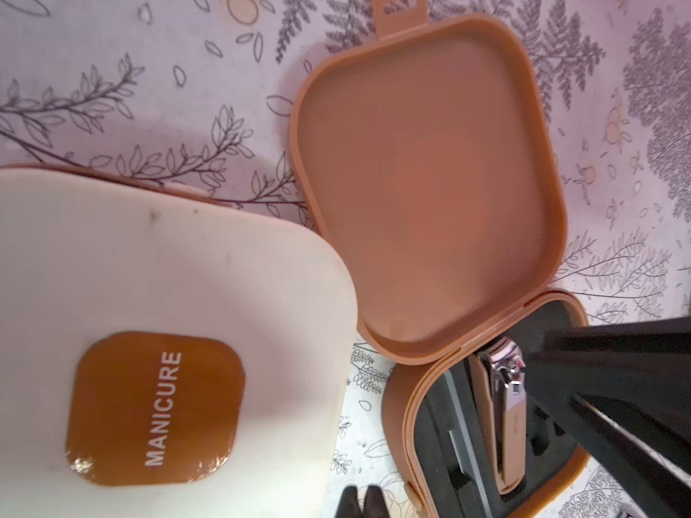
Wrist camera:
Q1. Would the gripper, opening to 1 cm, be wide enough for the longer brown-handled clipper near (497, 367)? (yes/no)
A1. No

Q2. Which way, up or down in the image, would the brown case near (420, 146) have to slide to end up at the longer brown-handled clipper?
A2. Down

